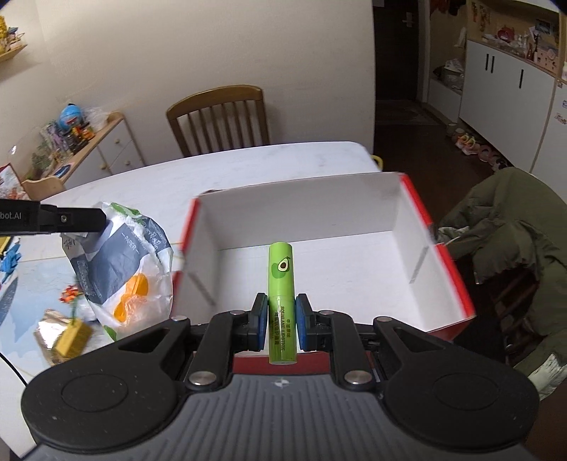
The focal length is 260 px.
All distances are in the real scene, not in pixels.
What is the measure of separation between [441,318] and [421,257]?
79 millimetres

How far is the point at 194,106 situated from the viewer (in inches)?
41.10

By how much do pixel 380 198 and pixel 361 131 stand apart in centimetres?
111.7

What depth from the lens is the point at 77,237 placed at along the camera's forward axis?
0.147 metres

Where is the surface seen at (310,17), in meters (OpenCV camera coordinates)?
(0.130, -0.957, 0.863)

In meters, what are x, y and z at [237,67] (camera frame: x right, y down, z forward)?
(-0.200, -0.776, 1.029)

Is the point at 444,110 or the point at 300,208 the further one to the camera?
the point at 444,110

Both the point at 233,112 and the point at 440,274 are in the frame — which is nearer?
the point at 440,274

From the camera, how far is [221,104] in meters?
1.089

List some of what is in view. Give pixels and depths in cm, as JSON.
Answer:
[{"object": "open red-and-white box", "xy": [418, 220], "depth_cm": 28.0}, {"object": "green tube", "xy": [281, 284], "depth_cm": 13.8}]

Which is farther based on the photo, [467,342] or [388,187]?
[467,342]

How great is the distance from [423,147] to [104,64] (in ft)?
7.598

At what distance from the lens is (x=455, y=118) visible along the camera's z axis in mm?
1980

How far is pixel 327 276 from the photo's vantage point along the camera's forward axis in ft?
1.168

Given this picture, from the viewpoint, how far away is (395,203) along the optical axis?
35.1 cm

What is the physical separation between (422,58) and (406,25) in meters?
0.421

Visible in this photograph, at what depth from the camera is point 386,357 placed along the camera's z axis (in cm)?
7.0

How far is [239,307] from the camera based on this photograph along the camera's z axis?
34.3 cm
